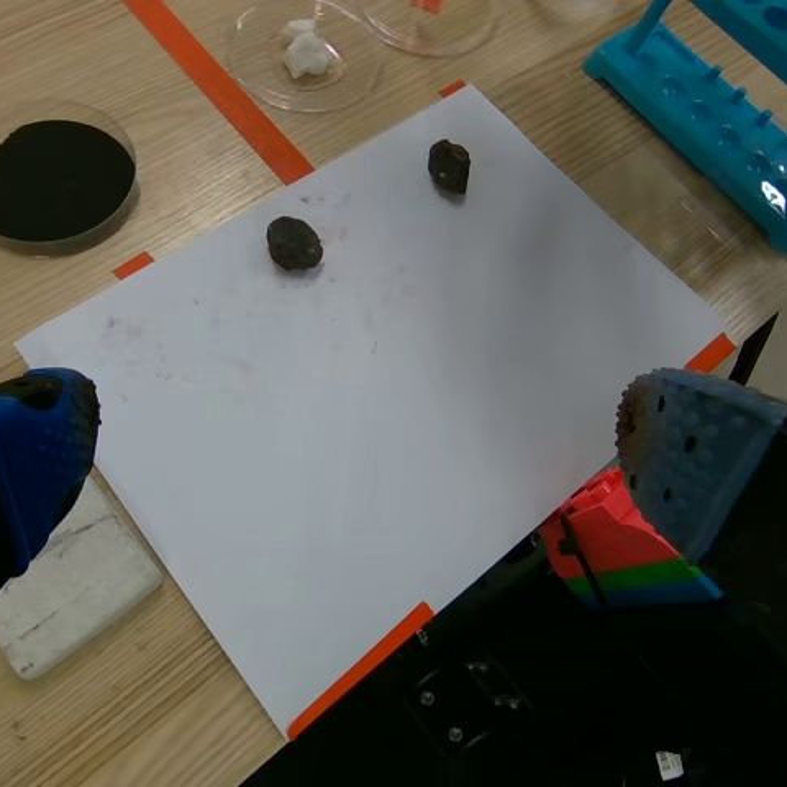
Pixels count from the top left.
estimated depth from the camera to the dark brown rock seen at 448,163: 344 millimetres
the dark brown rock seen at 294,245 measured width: 25 millimetres
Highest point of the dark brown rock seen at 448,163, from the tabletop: 19 millimetres
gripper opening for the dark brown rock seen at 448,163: 23 millimetres
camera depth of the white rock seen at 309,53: 372 millimetres
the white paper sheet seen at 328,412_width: 213 millimetres
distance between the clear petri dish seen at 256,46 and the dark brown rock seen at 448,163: 139 millimetres
